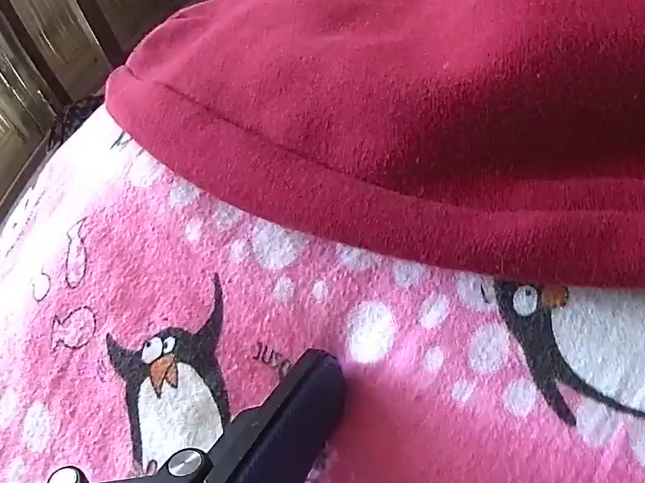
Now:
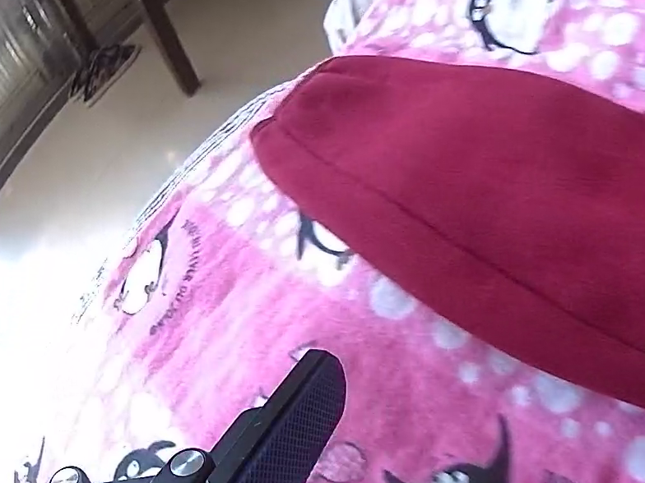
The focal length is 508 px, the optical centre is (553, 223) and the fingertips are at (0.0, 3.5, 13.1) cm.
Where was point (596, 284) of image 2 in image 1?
[303, 107]
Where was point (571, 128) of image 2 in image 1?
out of view
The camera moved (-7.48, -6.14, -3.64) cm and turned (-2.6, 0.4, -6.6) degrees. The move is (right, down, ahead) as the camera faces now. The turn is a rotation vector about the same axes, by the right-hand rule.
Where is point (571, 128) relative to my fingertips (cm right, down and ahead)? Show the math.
Same point in image 1: out of view, so can't triangulate
Depth: about 18.6 cm
Right of the camera = (x - centre x) * depth / focal length = (571 - 553) * 18.6 / 508 = 0.7 cm
Down from the camera = (y - centre y) * depth / focal length = (128 - 223) * 18.6 / 508 = -3.5 cm
From the fingertips = (right, down, depth) - fingertips = (0.7, -3.5, 18.6) - (0.0, 3.5, 13.1) = (0.7, -7.0, 5.5) cm
Between the fingers? no
